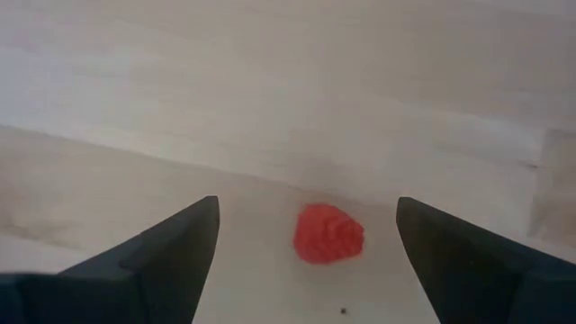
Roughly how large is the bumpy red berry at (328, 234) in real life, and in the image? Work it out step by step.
True size ~ 3.1 cm
Edge pixels: (294, 234), (364, 234)
Size in the image = 364 - 294 = 70 px
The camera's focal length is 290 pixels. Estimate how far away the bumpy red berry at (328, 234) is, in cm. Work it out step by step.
Depth = focal length * true size / size in the image = 290 * 3.1 / 70 = 12.8 cm
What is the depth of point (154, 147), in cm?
14.1
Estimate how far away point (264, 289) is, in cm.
13.4
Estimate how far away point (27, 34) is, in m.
0.147
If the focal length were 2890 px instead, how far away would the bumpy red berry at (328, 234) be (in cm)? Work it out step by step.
Depth = focal length * true size / size in the image = 2890 * 3.1 / 70 = 128.0 cm
